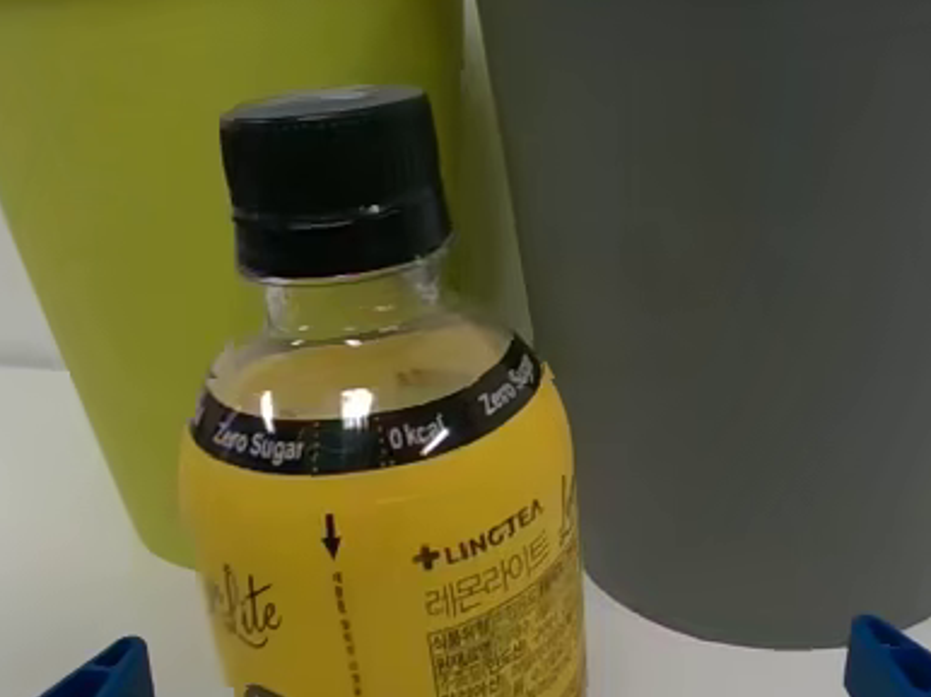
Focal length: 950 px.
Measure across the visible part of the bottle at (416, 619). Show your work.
Real size ~ 5.8 cm
Edge pixels: (215, 635), (583, 606)
Size in the image = sqrt((583 - 215)**2 + (635 - 606)**2) = 369 px
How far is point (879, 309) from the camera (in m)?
0.26
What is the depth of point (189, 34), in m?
0.28
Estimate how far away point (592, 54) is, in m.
0.25
